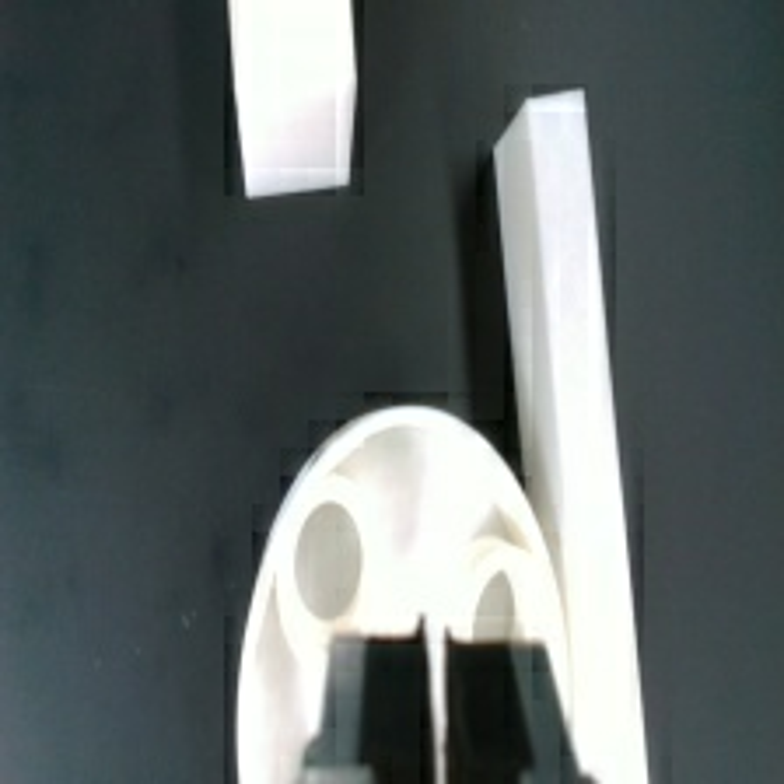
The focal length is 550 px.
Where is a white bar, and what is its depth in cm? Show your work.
Position in the image: (544, 162)
Edges: (521, 445), (615, 436)
Span in the image = √((615 − 521)² + (445 − 436)²) = 94 px
Real span ≈ 3.3 cm
Distance = focal length × real span ÷ span in the image = 550 × 3.3 ÷ 94 = 19.3 cm
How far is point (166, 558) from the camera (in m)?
0.18
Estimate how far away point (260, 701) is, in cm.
16.6
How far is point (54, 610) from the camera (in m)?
0.18
